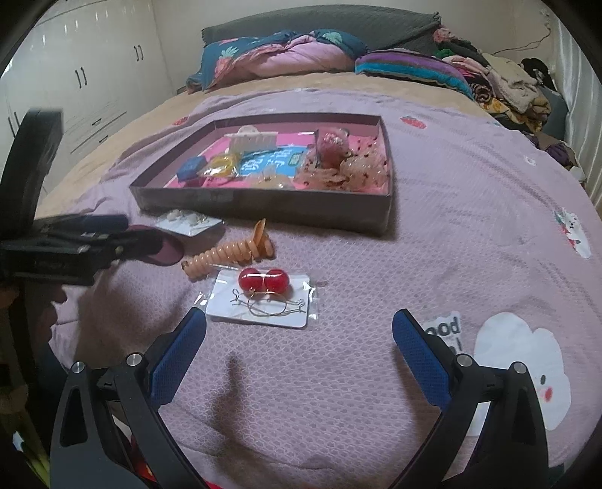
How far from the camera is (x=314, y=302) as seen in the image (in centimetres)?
15.4

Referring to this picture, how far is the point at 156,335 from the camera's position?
143 mm

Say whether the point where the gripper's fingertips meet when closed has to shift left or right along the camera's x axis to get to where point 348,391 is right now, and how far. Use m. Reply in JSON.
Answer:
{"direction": "right", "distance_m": 0.027}

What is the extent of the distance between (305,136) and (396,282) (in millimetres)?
279

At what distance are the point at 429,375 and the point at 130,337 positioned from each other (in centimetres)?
20.3

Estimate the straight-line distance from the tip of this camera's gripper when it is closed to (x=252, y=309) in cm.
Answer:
4.0

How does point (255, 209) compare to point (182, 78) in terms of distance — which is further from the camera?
point (182, 78)

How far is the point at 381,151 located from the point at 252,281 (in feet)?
0.601

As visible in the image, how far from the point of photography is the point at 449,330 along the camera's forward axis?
0.406ft

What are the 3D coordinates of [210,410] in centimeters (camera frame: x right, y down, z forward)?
(-5.4, 10.0, 10.7)

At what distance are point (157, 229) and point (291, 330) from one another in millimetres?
160

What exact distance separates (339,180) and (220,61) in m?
1.344

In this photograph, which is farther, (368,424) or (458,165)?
(458,165)

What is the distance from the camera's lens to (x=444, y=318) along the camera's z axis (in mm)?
130

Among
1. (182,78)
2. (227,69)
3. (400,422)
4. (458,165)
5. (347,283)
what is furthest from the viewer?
(182,78)

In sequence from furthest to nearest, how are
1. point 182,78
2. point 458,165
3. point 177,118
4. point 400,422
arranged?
point 182,78 → point 177,118 → point 458,165 → point 400,422

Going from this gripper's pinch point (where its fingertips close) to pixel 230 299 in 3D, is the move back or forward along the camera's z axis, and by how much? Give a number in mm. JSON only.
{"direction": "forward", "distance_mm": 27}

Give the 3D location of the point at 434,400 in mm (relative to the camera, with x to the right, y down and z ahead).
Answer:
(50, 57, 60)

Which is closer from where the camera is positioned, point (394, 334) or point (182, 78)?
point (394, 334)

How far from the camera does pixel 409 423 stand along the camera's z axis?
0.299 feet

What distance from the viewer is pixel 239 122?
1.200 ft

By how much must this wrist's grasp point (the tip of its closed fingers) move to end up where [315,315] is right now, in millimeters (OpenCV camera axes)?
(10, 9, 18)

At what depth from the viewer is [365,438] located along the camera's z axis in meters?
0.091

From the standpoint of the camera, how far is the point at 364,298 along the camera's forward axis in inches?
5.94

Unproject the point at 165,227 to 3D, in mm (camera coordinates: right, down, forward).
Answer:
(-129, -19, 196)

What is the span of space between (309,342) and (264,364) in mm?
31

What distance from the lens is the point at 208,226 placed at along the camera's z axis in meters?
0.194
